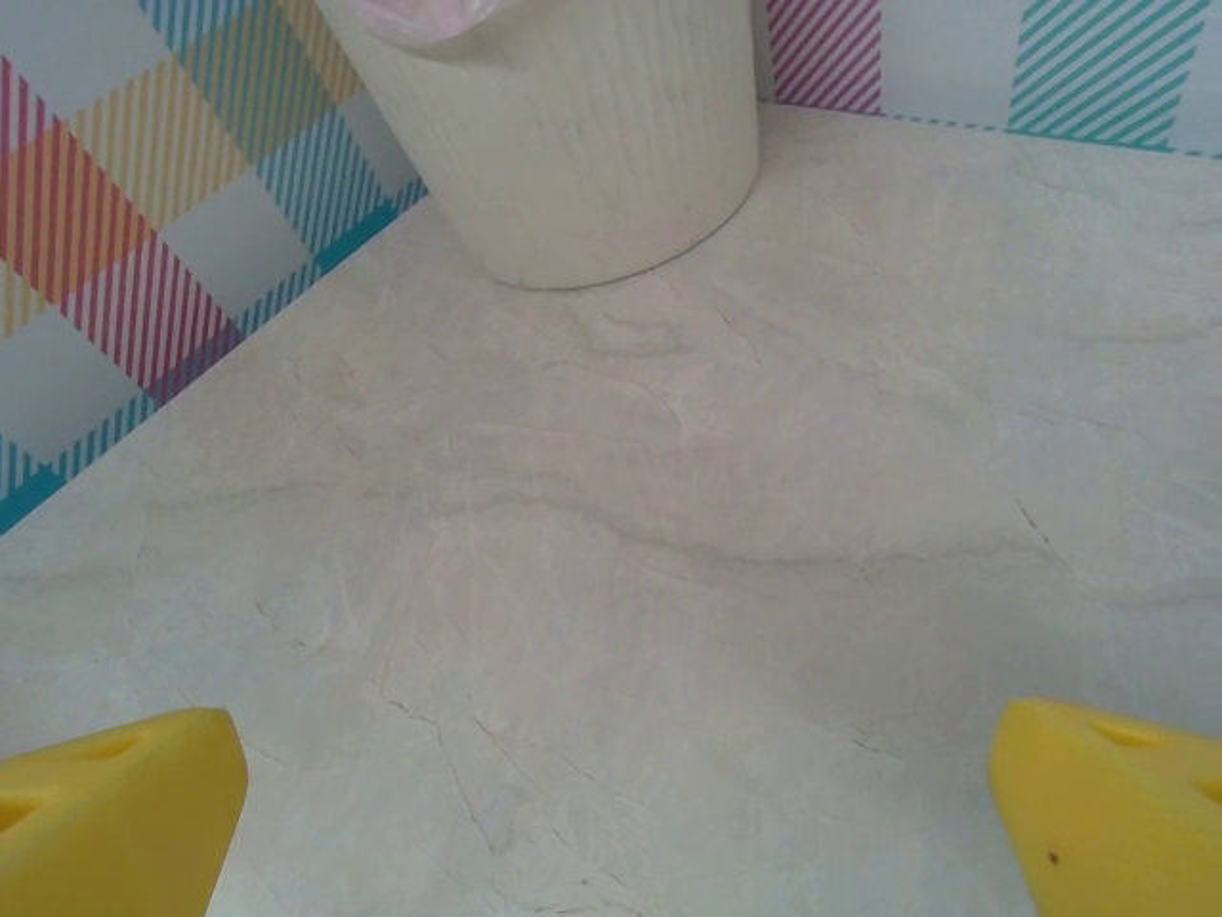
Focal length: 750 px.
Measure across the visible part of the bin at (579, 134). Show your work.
Real size ~ 21.7 cm
Edges: (403, 144), (757, 144)
Size in pixels = 757 - 403 = 354 px
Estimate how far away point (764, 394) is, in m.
0.379
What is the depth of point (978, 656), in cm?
27.1
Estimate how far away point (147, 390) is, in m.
0.590
